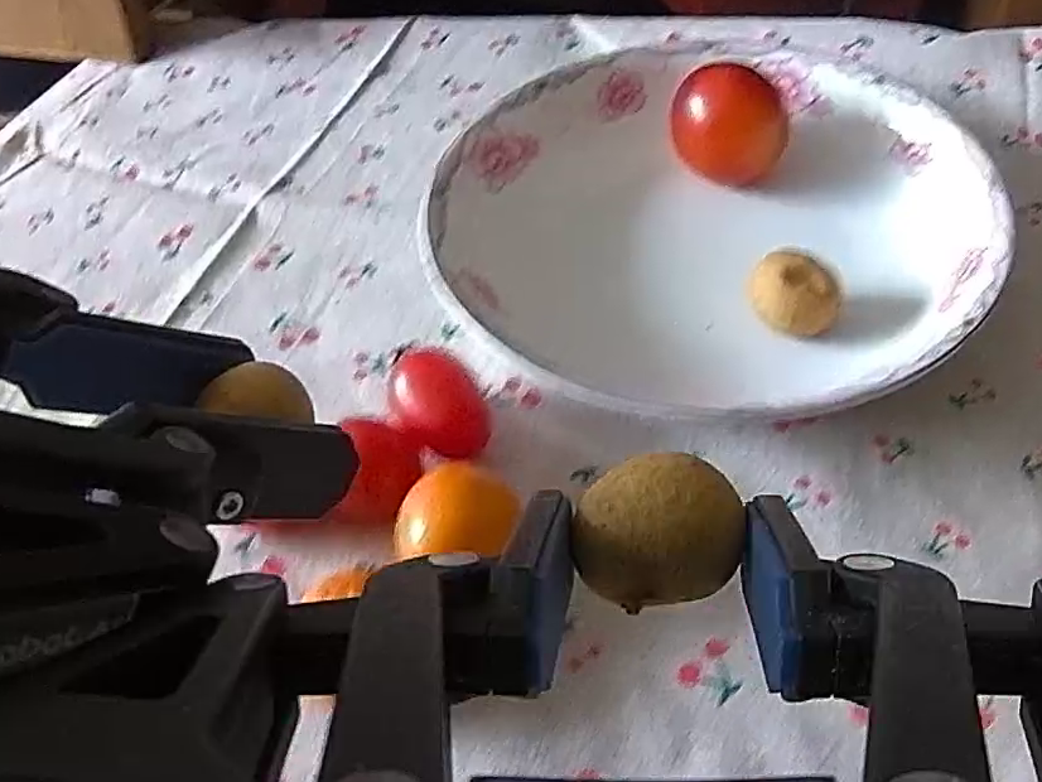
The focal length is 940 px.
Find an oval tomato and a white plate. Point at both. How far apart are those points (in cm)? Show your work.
Oval tomato: pixel (438, 404), depth ≈ 24.7 cm
White plate: pixel (570, 233), depth ≈ 31.6 cm
Offset in the image plane ≈ 5.8 cm
Depth offset = 31.6 - 24.7 = 6.9 cm
Distance = sqrt(offset in the image plane^2 + depth offset^2) = sqrt(5.8^2 + 6.9^2) = 9.0 cm
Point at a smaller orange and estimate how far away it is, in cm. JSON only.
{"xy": [458, 506], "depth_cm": 21.4}
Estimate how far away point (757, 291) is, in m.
0.28
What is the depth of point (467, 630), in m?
0.09
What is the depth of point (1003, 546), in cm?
23.3
